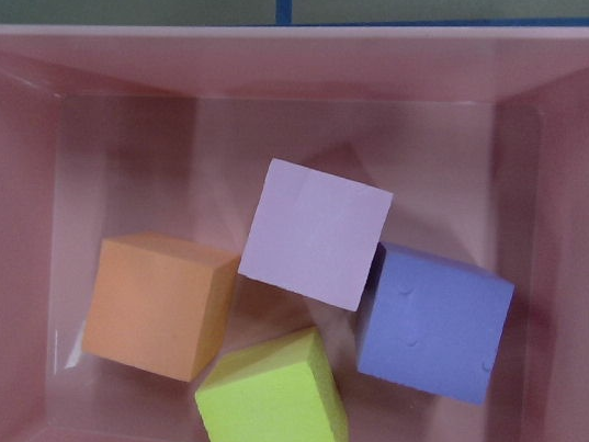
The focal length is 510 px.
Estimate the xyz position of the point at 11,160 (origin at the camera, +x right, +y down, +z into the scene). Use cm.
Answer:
(-16.9, -3.6, 29.5)

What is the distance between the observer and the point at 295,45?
8.54 inches

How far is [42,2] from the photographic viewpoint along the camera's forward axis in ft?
1.088

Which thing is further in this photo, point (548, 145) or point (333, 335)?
point (333, 335)

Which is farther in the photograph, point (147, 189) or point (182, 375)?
point (147, 189)

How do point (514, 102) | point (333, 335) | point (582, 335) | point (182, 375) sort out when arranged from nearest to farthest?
point (582, 335), point (182, 375), point (514, 102), point (333, 335)

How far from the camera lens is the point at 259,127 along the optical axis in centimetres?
31.7

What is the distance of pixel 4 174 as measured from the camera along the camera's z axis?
0.291 metres

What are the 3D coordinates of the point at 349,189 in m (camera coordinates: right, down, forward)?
(0.027, -0.016, 0.254)

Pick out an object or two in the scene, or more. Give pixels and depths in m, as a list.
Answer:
- bin (252,36): 0.209 m

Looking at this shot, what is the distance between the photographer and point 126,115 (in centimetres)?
32.7

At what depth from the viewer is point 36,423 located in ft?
1.100

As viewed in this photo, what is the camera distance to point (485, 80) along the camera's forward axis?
257 mm

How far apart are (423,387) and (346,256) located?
74 mm

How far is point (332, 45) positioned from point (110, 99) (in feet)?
0.585

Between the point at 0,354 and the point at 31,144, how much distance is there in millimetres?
129

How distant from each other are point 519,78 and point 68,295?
302mm

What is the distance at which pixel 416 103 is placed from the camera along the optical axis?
306mm
